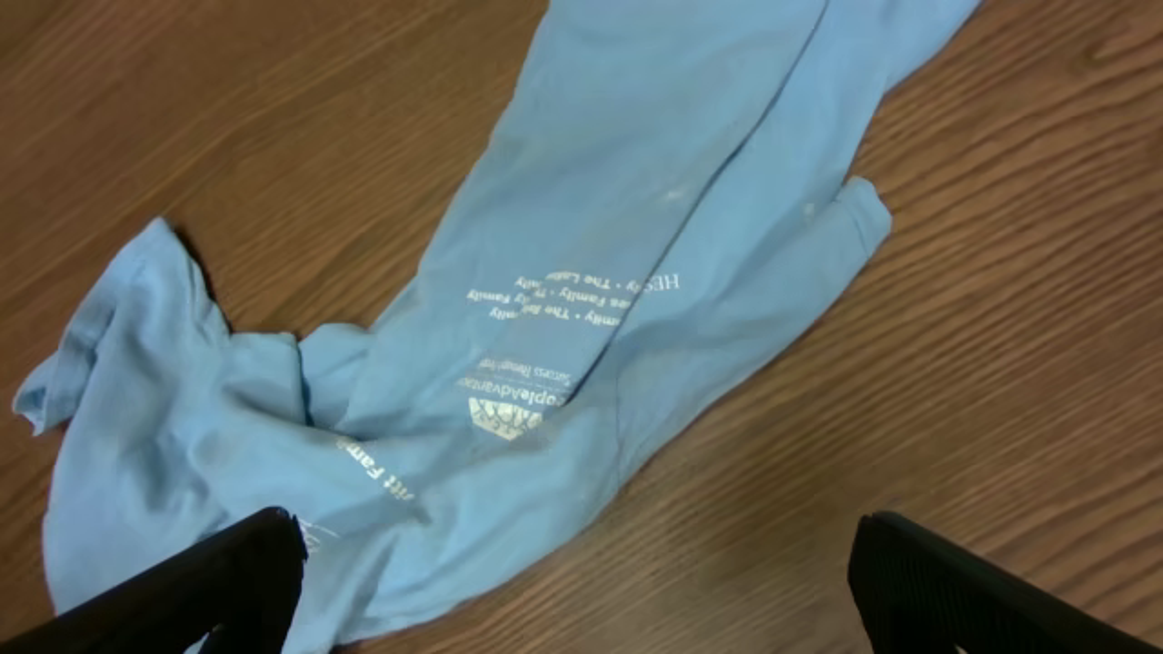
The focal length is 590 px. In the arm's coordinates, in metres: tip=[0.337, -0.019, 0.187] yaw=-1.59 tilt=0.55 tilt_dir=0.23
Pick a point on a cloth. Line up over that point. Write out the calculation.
Cloth: pixel (660, 233)
Spot straight below the gripper: (638, 438)
Gap right in the picture ≈ 0.011 m
Gap up in the picture ≈ 0.101 m
Picture right, in the arm's axes = (cos(yaw), sin(yaw)) = (cos(-1.59), sin(-1.59)) = (-0.019, -1.000)
Picture up, in the arm's axes = (-sin(yaw), cos(yaw)) = (1.000, -0.019)
Move = gap right × picture right + gap up × picture up = 0.011 × (-0.019, -1.000) + 0.101 × (1.000, -0.019) = (0.101, -0.013) m
Target = tip + move = (0.337, -0.019) + (0.101, -0.013) = (0.438, -0.032) m
Length of the move = √(0.101² + (-0.013)²) = 0.102 m
Lined up before the move (within 0.02 m)? 0.102 ≥ 0.02, so no
